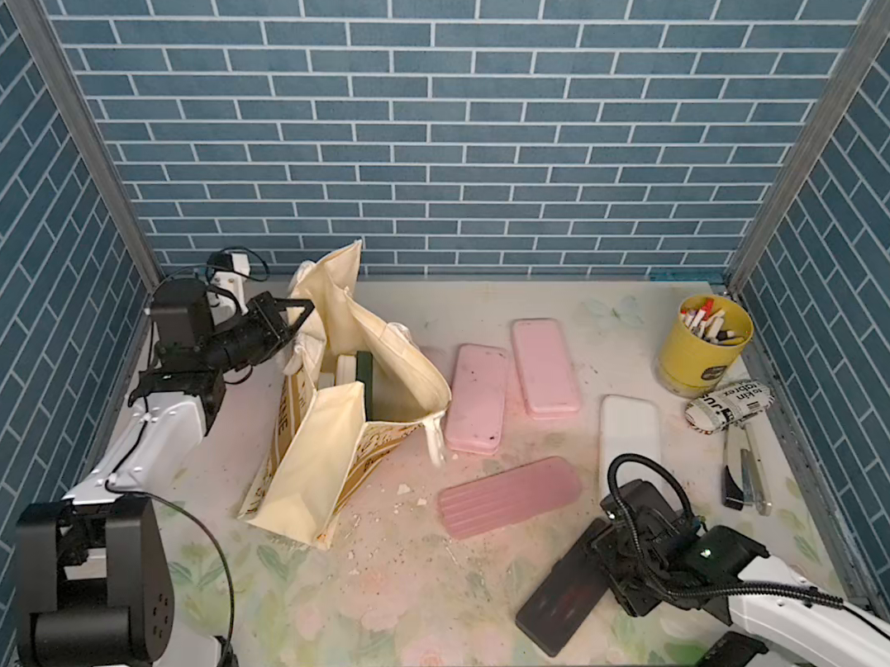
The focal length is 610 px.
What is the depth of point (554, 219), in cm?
116.0
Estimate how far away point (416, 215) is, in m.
1.149
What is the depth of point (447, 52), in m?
0.918
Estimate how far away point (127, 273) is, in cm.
118.5
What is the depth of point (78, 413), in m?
0.988
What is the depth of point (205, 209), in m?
1.139
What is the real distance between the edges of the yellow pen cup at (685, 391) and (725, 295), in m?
0.171
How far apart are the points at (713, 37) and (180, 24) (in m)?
0.780
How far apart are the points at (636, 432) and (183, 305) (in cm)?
72.4
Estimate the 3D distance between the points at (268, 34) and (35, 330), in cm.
55.1
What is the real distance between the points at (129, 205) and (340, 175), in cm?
39.5
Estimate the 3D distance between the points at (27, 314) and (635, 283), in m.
1.065
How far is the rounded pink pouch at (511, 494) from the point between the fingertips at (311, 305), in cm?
42.4
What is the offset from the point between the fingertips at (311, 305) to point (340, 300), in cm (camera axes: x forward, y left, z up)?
-1.0, -4.2, 0.8
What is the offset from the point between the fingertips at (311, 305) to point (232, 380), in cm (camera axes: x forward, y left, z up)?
-8.1, 8.5, -9.8
